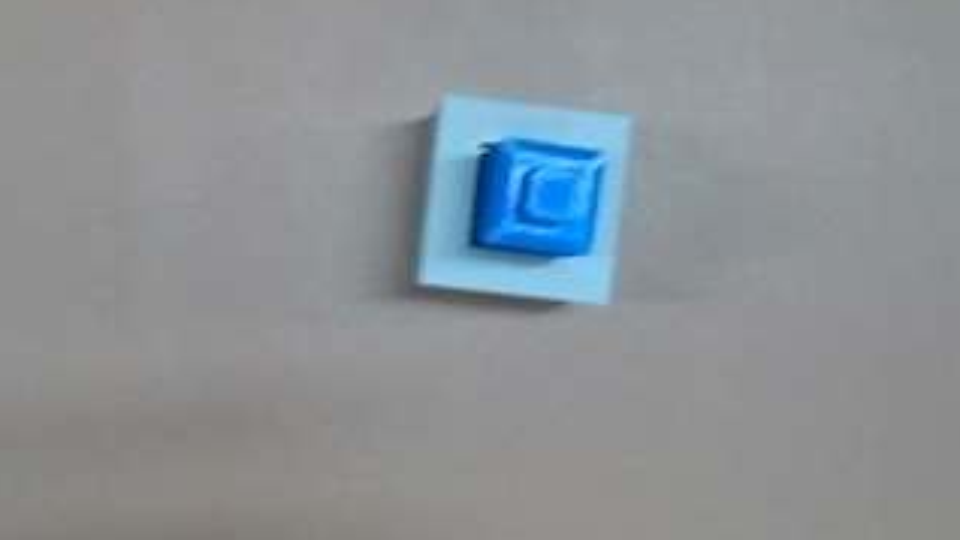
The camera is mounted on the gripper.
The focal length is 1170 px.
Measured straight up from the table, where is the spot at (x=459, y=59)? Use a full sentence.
Measured up from the table, the spot at (x=459, y=59) is at 0 cm.
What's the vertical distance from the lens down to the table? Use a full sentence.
The lens's height over the table is 63 cm.
